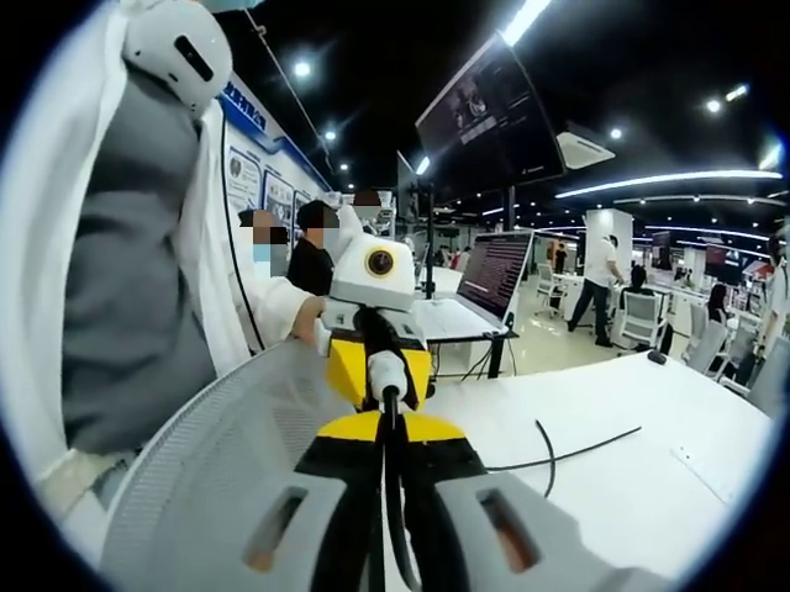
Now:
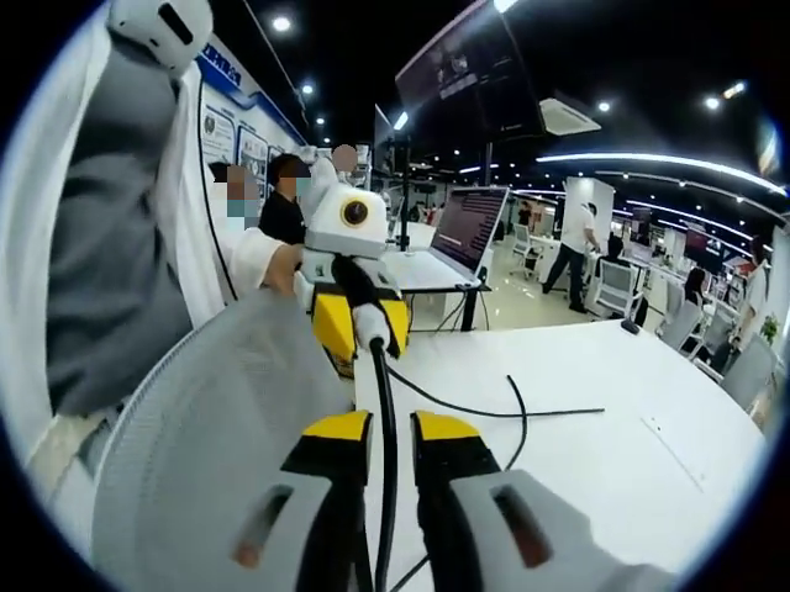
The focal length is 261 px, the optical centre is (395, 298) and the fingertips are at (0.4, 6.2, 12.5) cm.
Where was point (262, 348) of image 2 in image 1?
[287, 395]
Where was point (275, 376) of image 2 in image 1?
[300, 421]
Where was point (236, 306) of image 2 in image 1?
[263, 356]
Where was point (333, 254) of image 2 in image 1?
[358, 305]
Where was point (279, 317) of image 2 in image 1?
[305, 367]
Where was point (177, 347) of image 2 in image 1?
[201, 393]
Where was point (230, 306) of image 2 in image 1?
[257, 355]
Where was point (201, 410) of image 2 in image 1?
[223, 452]
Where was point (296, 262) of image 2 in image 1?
[319, 310]
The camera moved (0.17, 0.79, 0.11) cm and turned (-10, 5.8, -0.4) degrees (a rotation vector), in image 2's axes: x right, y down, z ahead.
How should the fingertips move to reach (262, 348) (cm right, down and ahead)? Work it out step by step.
Match in image 1: (287, 395)
Lens distortion: too large to triangulate
Depth ~ 25.7 cm
Right of the camera ~ -14.6 cm
Down from the camera ~ 5.5 cm
Offset = (right, down, depth) - fingertips = (-14.6, 5.5, 25.7) - (0.4, 6.2, 12.5) = (-15.0, -0.7, 13.2) cm
Between the fingers? no
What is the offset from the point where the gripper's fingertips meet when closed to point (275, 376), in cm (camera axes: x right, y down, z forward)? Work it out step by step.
Match in image 1: (300, 421)
Lens distortion: too large to triangulate
Depth ~ 26.2 cm
Right of the camera ~ -13.4 cm
Down from the camera ~ 8.8 cm
Offset = (right, down, depth) - fingertips = (-13.4, 8.8, 26.2) - (0.4, 6.2, 12.5) = (-13.8, 2.6, 13.7) cm
Between the fingers? no
